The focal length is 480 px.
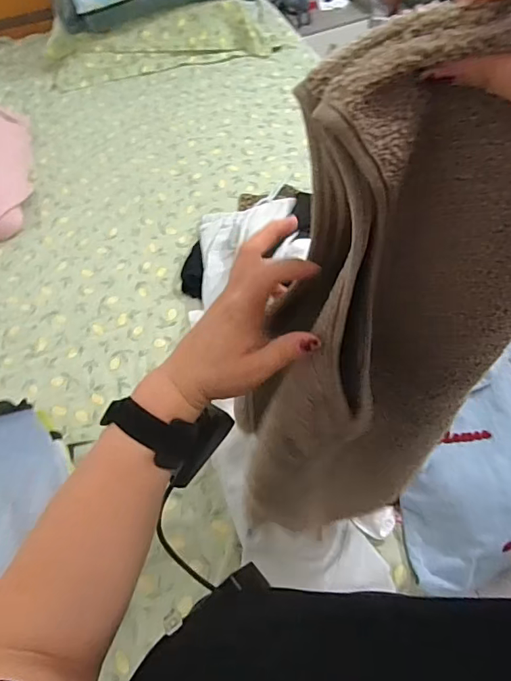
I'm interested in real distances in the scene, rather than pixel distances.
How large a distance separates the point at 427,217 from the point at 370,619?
38.0cm

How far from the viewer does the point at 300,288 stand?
15.25 inches

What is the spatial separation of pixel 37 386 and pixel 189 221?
502 mm

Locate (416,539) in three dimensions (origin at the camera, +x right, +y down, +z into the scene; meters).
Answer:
(0.245, 0.300, 0.767)

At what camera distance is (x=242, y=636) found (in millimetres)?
467

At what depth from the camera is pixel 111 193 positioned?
118.1 centimetres

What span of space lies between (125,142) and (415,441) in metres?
1.134

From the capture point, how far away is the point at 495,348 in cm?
37.6

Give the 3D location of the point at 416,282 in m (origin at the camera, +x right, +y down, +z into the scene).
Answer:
(0.117, -0.044, 0.350)

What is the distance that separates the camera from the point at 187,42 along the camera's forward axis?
1.459 m

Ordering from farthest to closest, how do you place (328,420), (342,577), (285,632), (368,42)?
(342,577)
(285,632)
(328,420)
(368,42)

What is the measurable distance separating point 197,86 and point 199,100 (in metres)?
0.066

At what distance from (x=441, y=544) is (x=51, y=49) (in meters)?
1.665

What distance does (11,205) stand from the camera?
1082 millimetres

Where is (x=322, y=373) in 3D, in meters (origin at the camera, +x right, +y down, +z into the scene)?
(0.049, 0.023, 0.354)

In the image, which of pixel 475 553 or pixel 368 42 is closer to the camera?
pixel 368 42

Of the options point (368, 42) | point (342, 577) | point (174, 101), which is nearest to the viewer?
point (368, 42)

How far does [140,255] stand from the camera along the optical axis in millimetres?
1072

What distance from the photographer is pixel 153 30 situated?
1.416 metres

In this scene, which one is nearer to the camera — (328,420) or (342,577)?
(328,420)

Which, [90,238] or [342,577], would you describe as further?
[90,238]

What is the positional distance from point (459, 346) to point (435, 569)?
0.523m

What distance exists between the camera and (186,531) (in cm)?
79.7
